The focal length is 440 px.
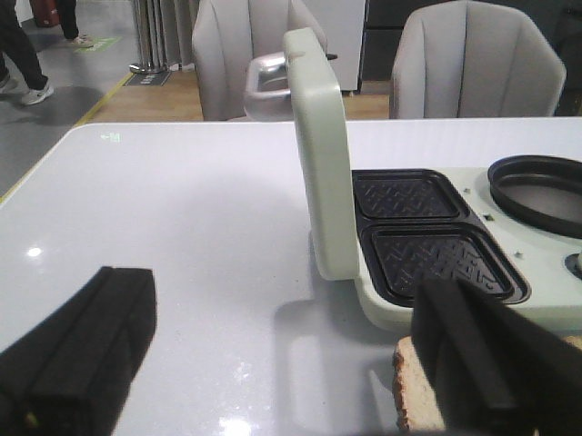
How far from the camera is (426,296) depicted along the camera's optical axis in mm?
103

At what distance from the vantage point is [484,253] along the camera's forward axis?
1.423 ft

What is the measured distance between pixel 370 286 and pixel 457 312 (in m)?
0.297

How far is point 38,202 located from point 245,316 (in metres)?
0.364

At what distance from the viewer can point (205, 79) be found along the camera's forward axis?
1529 millimetres

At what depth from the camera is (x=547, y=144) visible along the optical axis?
2.619 ft

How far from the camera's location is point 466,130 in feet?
2.801

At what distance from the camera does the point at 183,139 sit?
0.800m

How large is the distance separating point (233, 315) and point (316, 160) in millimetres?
214

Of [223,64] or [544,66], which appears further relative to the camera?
[223,64]

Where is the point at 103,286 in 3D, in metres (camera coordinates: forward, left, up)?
(0.097, 0.041, -0.019)

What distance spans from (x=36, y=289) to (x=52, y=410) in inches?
18.31

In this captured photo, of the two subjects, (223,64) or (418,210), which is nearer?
(418,210)

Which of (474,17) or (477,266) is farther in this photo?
(474,17)

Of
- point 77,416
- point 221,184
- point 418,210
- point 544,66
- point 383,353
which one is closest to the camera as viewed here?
point 77,416

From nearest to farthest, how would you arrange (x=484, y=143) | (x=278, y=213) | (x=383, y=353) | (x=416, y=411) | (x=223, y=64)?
(x=416, y=411), (x=383, y=353), (x=278, y=213), (x=484, y=143), (x=223, y=64)

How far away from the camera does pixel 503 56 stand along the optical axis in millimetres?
1281

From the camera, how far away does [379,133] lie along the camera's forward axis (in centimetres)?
83.4

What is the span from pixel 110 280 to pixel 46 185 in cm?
63.6

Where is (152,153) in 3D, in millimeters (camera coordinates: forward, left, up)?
(751, 234, 75)

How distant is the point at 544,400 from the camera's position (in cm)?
7.1

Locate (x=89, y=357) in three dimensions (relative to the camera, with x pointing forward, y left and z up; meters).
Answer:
(0.076, 0.034, -0.027)

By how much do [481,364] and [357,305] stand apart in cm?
37.3
